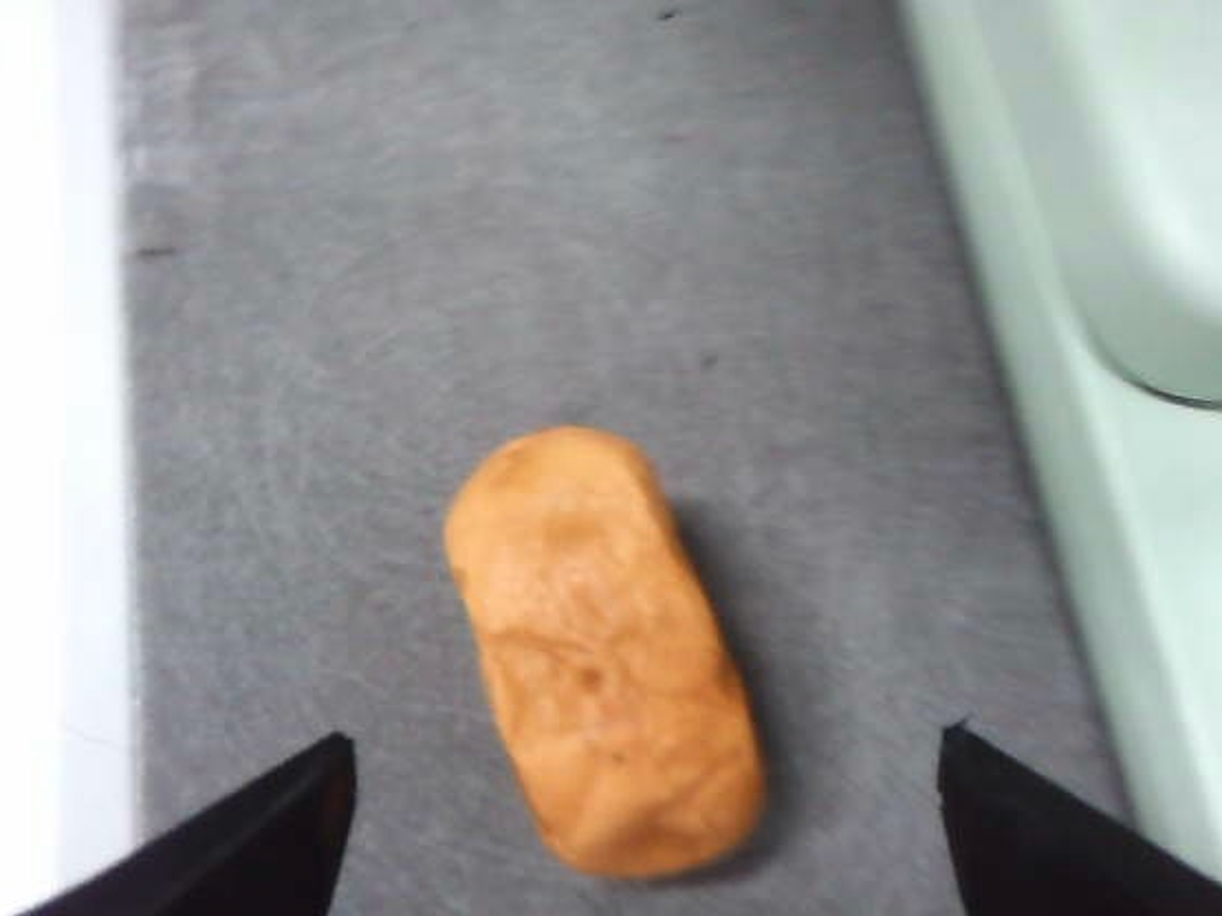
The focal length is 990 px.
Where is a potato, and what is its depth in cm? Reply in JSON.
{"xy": [613, 683], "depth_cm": 18.5}
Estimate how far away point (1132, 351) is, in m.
0.20
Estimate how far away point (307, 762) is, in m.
0.11
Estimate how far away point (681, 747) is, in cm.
18.5
